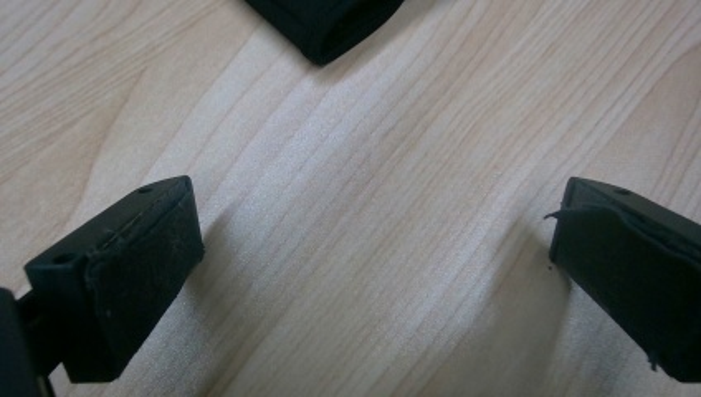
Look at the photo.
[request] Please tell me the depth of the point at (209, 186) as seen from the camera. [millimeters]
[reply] 102 millimeters.
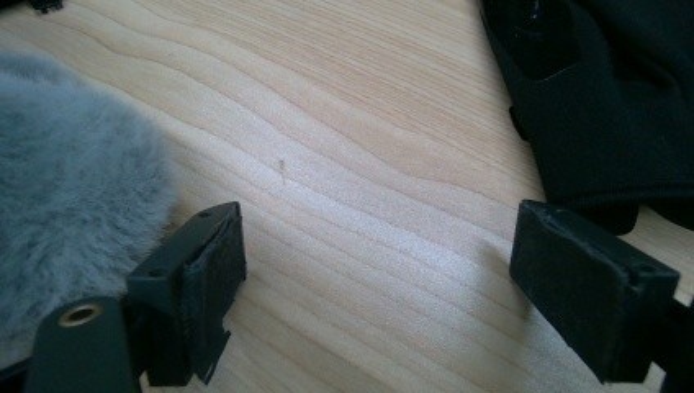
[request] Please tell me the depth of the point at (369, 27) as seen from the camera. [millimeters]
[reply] 158 millimeters.
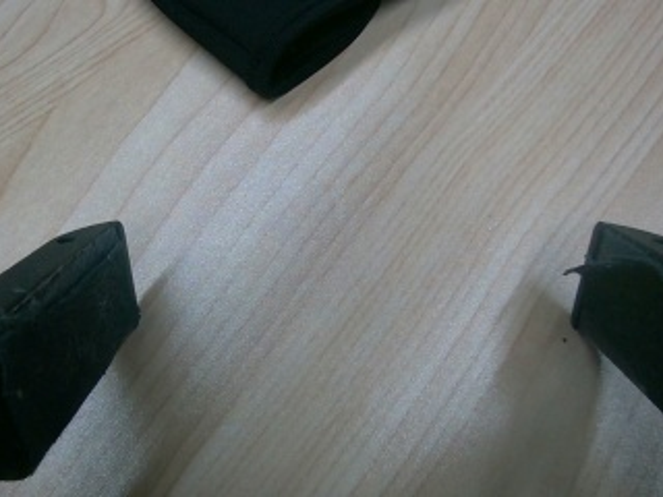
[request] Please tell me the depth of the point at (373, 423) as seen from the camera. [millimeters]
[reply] 88 millimeters.
